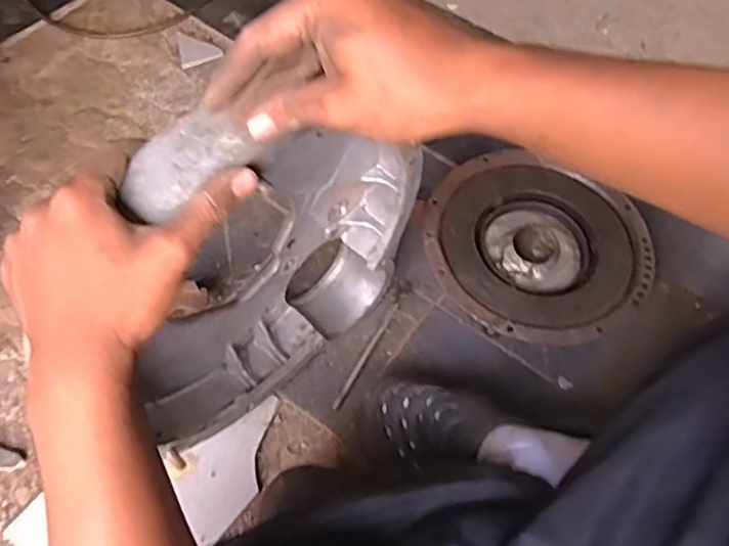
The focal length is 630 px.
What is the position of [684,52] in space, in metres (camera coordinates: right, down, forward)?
(0.545, -0.376, 1.075)

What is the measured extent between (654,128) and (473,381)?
0.475 m

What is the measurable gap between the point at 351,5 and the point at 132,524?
26.4 cm

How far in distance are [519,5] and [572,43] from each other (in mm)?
119

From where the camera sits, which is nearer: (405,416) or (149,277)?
(149,277)

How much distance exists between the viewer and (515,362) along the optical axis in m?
0.729

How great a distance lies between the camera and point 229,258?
78.0 centimetres

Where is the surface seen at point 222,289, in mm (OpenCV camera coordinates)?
(-171, 20, 762)

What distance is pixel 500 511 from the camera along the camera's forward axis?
45.3cm

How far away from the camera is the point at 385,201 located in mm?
639

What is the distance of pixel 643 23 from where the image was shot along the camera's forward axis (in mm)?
1108

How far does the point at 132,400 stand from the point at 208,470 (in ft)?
1.179

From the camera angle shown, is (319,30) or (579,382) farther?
(579,382)

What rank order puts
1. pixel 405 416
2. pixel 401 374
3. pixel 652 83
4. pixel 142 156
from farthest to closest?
pixel 401 374, pixel 405 416, pixel 142 156, pixel 652 83

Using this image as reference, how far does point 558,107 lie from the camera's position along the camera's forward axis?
290 millimetres

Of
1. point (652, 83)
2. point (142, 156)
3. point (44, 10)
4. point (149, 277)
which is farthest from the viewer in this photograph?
point (44, 10)

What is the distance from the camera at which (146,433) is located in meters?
0.317

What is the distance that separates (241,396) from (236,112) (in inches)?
14.37

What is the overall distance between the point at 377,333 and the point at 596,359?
0.247 metres

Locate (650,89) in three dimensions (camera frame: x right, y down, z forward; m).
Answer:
(0.126, -0.081, 0.279)

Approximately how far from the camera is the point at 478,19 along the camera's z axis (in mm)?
1089

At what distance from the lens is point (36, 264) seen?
32.5 cm

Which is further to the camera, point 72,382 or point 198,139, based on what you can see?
point 198,139
